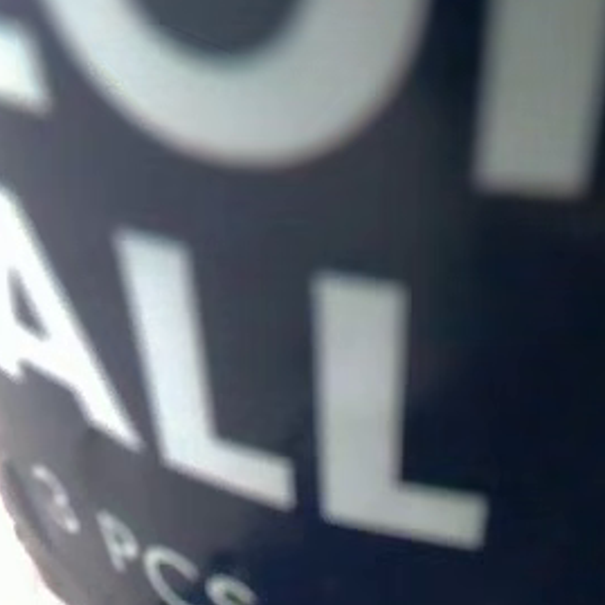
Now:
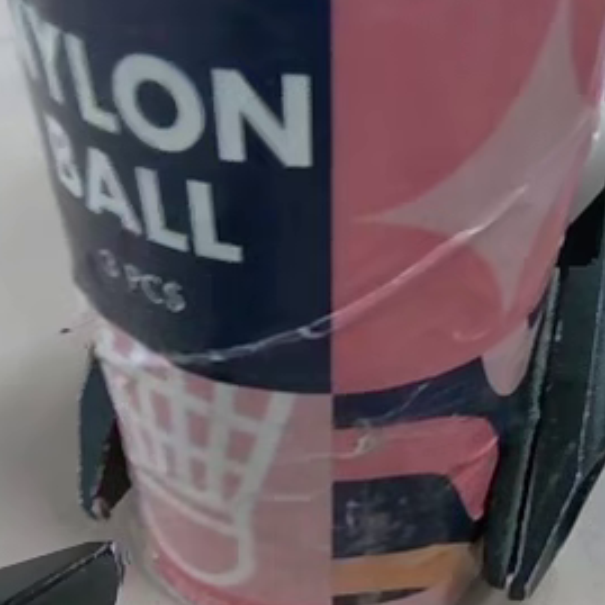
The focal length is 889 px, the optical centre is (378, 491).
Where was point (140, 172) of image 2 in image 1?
moved
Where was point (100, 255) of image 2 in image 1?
moved
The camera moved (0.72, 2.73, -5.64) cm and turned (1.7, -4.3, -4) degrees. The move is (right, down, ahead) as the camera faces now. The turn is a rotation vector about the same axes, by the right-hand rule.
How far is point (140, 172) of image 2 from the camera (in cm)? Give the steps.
Match in image 1: it moved, so can't triangulate
Estimated depth ~ 7.8 cm
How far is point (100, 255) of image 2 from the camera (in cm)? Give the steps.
Match in image 1: it moved, so can't triangulate
Estimated depth ~ 8.8 cm
